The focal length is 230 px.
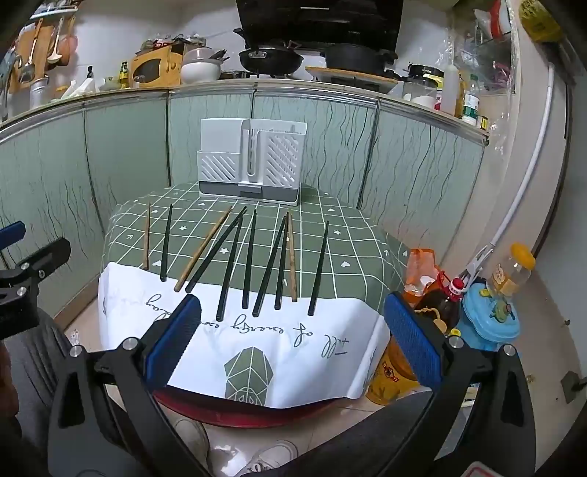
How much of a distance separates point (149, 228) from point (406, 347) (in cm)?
43.5

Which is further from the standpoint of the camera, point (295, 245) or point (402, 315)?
point (295, 245)

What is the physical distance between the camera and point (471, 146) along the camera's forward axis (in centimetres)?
57.0

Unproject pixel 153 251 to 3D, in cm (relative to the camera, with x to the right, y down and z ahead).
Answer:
(-22.5, 2.9, 32.0)

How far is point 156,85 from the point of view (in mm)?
908

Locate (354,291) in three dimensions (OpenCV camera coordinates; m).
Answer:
(0.089, 0.080, 0.301)

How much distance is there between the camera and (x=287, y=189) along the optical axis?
0.49 meters

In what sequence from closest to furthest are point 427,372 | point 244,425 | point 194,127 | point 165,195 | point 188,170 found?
point 427,372 → point 244,425 → point 165,195 → point 194,127 → point 188,170

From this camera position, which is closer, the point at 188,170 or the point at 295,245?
the point at 295,245

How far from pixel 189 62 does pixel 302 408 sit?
117.4 cm

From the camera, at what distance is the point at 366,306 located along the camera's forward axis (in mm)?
299

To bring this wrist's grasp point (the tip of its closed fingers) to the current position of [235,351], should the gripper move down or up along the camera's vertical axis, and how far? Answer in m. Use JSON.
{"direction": "down", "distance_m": 0.081}

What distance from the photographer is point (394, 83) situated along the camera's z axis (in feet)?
2.30

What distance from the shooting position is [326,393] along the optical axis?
0.792ft

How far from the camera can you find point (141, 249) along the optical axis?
318mm

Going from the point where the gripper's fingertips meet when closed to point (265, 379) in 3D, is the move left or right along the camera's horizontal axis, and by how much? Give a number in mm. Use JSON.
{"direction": "left", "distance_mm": 25}

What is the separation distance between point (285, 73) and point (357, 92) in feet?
1.66

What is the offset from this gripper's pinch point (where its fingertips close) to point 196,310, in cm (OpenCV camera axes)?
(-4.9, 0.2, -2.7)

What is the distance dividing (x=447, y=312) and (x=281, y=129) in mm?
676

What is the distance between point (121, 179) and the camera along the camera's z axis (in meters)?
0.71

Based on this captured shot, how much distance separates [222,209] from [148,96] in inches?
29.11

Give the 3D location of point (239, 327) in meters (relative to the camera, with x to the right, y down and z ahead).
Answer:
(-0.058, 0.104, 0.233)

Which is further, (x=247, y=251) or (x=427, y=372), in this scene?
(x=247, y=251)

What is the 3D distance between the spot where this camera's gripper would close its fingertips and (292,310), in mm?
147

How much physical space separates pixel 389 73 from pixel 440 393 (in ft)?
3.53

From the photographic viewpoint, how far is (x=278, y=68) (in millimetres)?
858

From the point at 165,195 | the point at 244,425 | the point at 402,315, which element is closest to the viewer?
the point at 402,315
